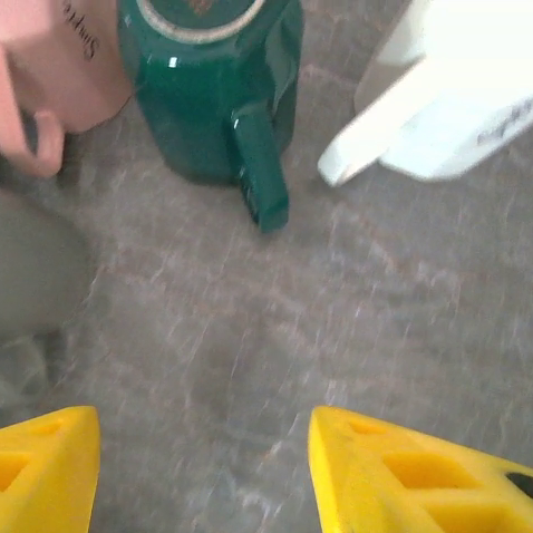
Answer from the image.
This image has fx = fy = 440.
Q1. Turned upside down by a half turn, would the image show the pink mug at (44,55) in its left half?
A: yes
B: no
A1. B

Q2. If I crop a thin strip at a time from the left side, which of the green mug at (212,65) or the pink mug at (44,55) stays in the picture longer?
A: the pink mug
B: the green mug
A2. B

